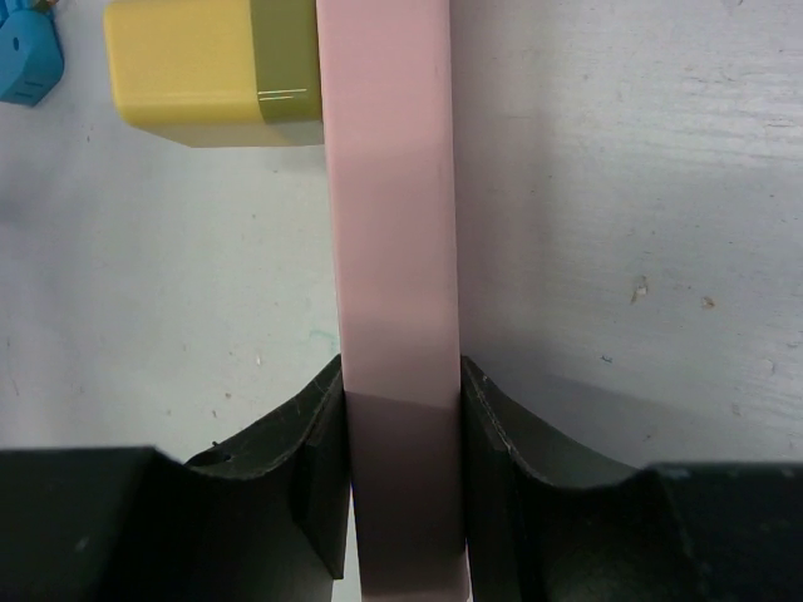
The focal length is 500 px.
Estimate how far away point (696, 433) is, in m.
0.120
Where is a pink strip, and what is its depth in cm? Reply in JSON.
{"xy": [385, 69], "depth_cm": 9.7}
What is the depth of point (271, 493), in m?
0.058
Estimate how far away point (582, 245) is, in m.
0.126
